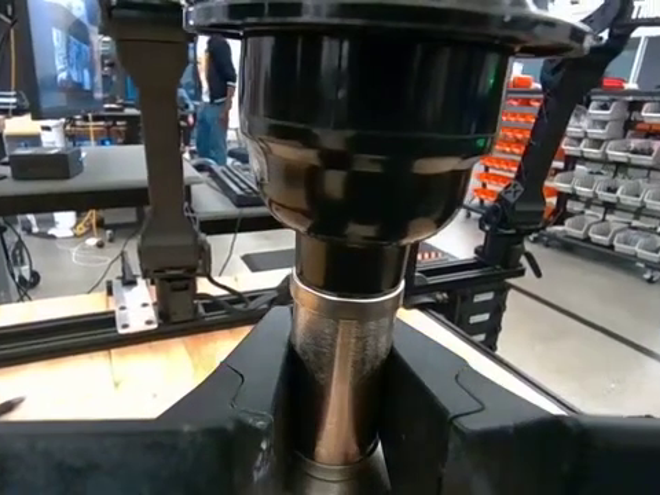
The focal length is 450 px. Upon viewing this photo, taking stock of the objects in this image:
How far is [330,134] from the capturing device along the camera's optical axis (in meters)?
0.061

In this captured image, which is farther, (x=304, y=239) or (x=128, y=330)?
(x=128, y=330)

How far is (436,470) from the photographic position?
6.7 centimetres

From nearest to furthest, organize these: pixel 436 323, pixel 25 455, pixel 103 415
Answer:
pixel 25 455 → pixel 103 415 → pixel 436 323

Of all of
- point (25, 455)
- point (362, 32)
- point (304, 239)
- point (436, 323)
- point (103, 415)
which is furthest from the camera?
point (436, 323)

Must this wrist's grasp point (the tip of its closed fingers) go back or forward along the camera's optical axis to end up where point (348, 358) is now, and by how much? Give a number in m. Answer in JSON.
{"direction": "back", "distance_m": 0.032}

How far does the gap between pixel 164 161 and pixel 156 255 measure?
3.74 inches

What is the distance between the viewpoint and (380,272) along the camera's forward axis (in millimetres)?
76

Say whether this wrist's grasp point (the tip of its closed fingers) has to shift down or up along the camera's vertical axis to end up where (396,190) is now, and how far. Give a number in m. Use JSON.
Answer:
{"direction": "up", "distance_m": 0.028}

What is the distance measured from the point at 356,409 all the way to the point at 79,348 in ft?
1.447

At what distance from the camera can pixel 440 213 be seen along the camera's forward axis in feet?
0.230

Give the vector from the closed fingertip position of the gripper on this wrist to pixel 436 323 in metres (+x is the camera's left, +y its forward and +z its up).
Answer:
(-0.135, 0.478, -0.079)

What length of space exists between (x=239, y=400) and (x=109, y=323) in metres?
0.478

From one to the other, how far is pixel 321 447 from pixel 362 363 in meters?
0.019

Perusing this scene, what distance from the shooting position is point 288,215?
7.1cm

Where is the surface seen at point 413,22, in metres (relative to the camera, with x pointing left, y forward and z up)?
(-0.010, 0.053, 0.026)

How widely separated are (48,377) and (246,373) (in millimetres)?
418

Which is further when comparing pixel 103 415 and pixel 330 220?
pixel 103 415

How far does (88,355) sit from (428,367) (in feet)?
1.468

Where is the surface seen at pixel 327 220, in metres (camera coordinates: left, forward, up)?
(0.000, 0.068, 0.004)

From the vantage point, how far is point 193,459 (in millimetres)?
35

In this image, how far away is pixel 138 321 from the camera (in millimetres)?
478

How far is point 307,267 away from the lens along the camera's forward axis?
0.253ft

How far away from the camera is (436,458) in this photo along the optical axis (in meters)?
0.067

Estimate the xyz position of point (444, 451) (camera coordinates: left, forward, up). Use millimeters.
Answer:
(-16, 65, -29)

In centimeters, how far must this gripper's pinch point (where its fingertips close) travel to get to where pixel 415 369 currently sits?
3.7
